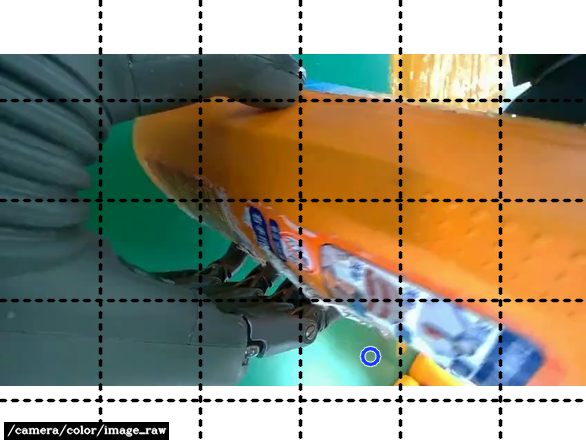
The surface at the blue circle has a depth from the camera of 0.527 m.
